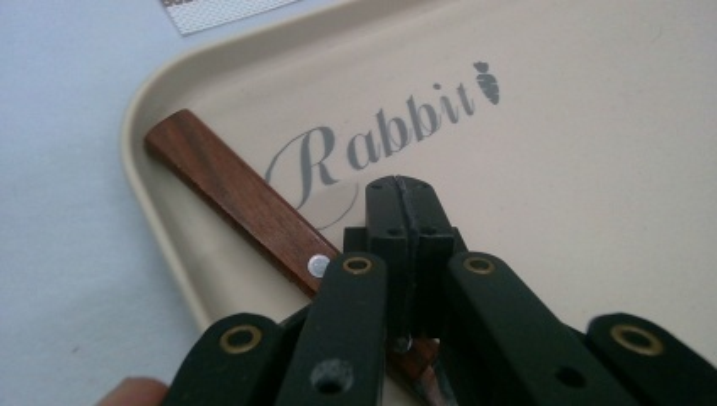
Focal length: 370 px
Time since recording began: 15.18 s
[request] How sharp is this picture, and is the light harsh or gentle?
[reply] The picture is a little soft and grainy, with gentle, even light.
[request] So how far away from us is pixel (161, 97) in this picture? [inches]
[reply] 4.3 in.
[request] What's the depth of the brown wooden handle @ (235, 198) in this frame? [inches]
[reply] 3.9 in.
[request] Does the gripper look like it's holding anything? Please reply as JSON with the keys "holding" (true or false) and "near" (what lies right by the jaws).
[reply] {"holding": false, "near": "a utensil with a brown wooden handle"}
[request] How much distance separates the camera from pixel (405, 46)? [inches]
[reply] 5.6 in.
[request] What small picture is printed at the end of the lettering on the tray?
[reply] A small grey carrot is printed just after the lettering.
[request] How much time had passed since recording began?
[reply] 15.18 s
